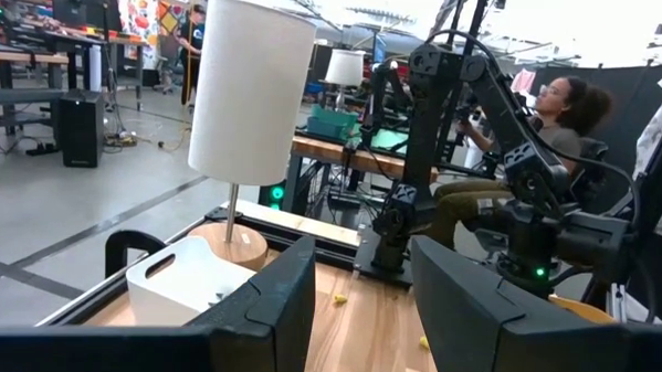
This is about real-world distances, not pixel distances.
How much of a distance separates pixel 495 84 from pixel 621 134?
10.511ft

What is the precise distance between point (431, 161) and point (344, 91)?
6.496 feet

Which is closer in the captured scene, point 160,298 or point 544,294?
point 160,298

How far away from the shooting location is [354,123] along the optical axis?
1.984 m

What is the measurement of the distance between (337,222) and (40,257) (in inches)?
69.32

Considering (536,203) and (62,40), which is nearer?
(536,203)

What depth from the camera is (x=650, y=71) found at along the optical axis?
2.752 meters

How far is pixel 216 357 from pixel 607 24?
5333 mm

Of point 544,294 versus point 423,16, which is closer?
point 544,294

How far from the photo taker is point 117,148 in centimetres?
377.5

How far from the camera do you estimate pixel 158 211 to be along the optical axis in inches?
105.01

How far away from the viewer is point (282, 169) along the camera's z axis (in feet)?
1.897

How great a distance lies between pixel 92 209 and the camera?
99.15 inches

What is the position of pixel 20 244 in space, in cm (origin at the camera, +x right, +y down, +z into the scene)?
(-173.4, 32.7, 198.5)

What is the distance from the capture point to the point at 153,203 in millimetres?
2766

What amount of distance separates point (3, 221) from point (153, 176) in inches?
47.94

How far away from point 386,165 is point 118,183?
2437mm

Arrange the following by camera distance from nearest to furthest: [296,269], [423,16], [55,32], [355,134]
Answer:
[296,269] < [355,134] < [55,32] < [423,16]

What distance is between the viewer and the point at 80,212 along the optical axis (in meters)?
2.436

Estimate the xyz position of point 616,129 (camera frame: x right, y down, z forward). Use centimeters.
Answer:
(238.2, -47.1, 294.7)

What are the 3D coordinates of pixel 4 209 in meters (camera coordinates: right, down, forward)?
(-2.107, 0.150, 2.303)

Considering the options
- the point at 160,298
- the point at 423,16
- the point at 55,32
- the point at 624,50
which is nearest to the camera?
the point at 160,298

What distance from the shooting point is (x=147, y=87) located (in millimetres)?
6078
